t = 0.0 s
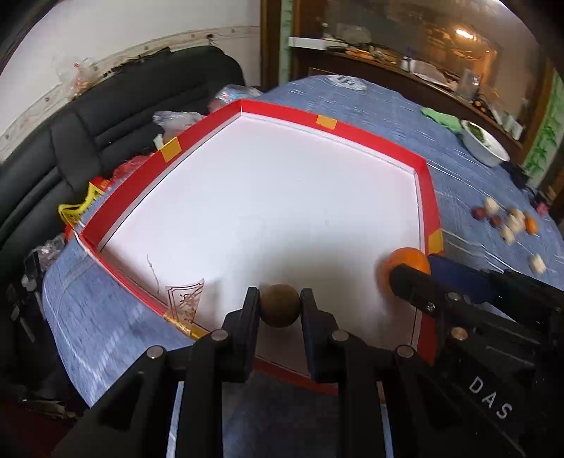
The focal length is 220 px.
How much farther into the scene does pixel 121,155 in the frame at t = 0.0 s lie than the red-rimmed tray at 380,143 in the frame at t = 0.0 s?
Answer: 429 millimeters
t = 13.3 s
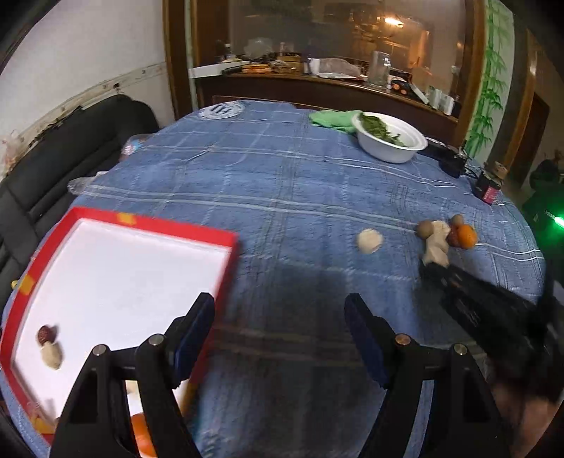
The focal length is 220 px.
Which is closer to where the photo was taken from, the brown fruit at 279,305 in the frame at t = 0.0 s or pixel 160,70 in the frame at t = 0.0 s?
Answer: the brown fruit at 279,305 in the frame at t = 0.0 s
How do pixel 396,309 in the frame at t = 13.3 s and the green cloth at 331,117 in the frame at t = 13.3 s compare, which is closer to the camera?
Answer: pixel 396,309 in the frame at t = 13.3 s
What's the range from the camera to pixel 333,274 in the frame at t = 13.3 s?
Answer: 178 millimeters
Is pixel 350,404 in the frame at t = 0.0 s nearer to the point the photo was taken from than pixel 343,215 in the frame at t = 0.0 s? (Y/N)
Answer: Y
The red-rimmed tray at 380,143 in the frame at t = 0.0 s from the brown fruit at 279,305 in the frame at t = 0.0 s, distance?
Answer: 220 millimeters
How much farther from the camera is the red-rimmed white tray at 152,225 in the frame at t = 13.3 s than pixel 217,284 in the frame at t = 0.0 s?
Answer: 55 millimeters
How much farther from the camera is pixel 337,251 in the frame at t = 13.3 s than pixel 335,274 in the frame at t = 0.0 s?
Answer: 55 millimeters
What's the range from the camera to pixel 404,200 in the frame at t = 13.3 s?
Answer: 250 millimeters
